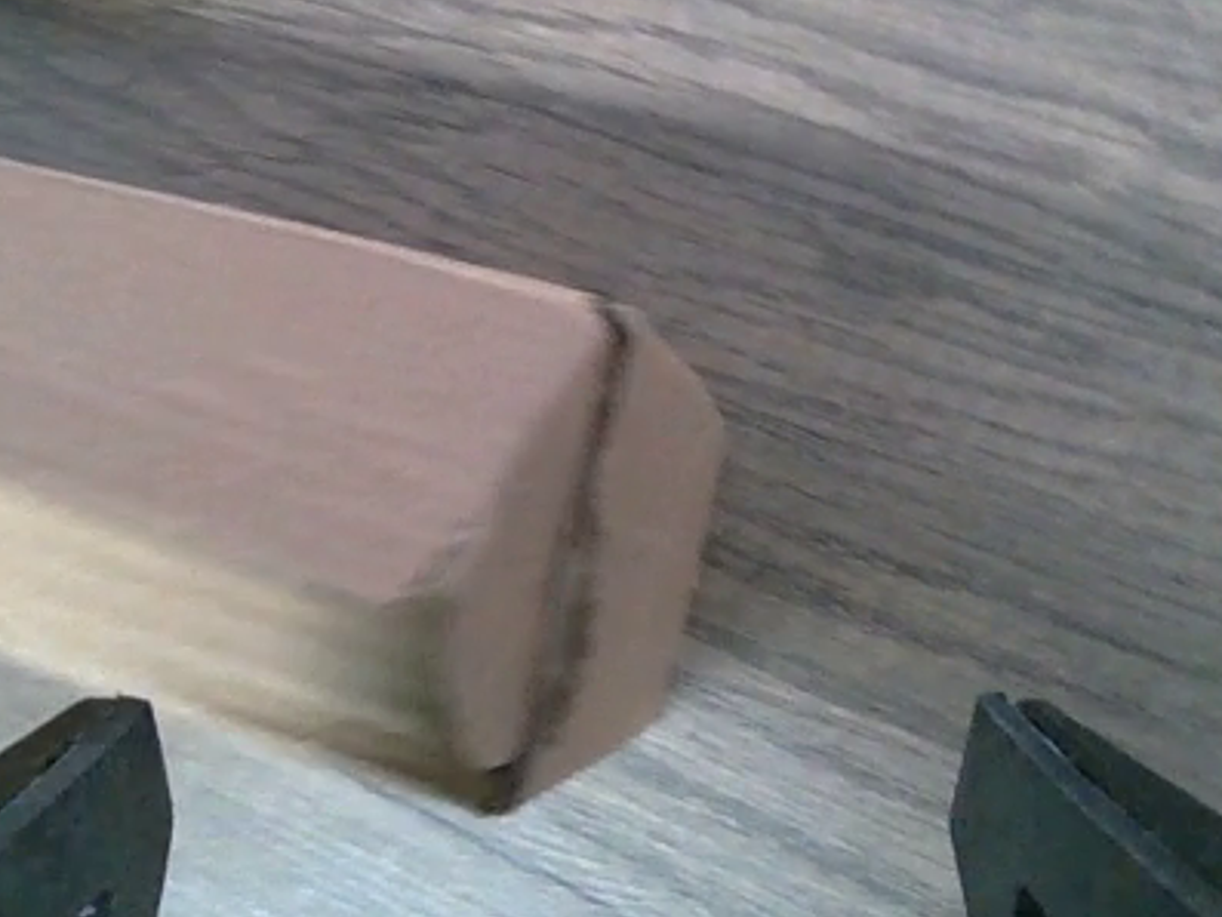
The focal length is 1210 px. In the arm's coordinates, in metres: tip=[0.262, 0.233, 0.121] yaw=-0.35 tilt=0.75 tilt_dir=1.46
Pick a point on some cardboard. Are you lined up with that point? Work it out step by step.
Cardboard: pixel (367, 500)
Going straight down, the gripper lands at: (702, 731)
Offset right in the picture ≈ -0.014 m
Offset up in the picture ≈ 0.021 m
Picture right, in the arm's axes = (cos(yaw), sin(yaw)) = (cos(-0.35), sin(-0.35)) = (0.939, -0.343)
Picture up, in the arm's axes = (-sin(yaw), cos(yaw)) = (0.343, 0.939)
Move = offset right × picture right + offset up × picture up = -0.014 × (0.939, -0.343) + 0.021 × (0.343, 0.939) = (-0.006, 0.025) m
Goal = tip + move = (0.262, 0.233) + (-0.006, 0.025) = (0.256, 0.258) m
Distance to move = √((-0.006)² + 0.025²) = 0.026 m
Lined up (within 0.02 m)? 0.026 ≥ 0.02, so no
